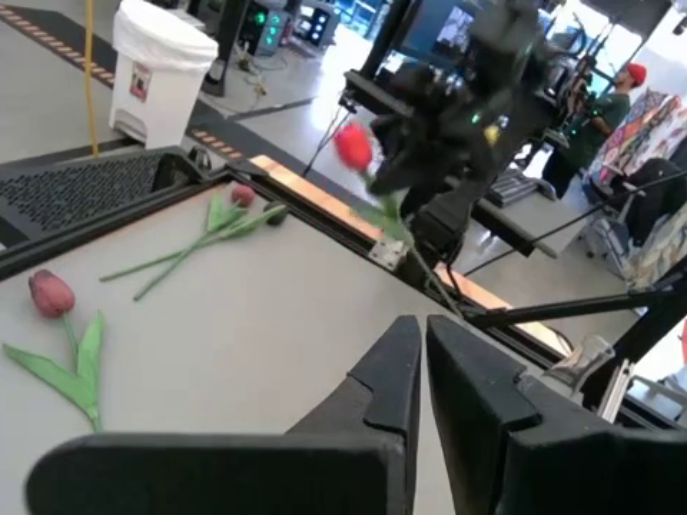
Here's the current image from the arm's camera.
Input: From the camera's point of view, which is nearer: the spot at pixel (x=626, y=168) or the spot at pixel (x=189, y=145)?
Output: The spot at pixel (x=189, y=145).
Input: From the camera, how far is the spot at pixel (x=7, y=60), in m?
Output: Roughly 2.61 m.
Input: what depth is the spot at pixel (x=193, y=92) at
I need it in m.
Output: Roughly 2.38 m.
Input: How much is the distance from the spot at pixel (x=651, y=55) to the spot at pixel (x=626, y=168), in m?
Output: Roughly 1.25 m.
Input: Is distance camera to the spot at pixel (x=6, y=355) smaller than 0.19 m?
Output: No.
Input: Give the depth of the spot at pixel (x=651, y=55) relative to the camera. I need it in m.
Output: Roughly 4.74 m.
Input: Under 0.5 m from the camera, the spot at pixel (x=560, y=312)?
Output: No.
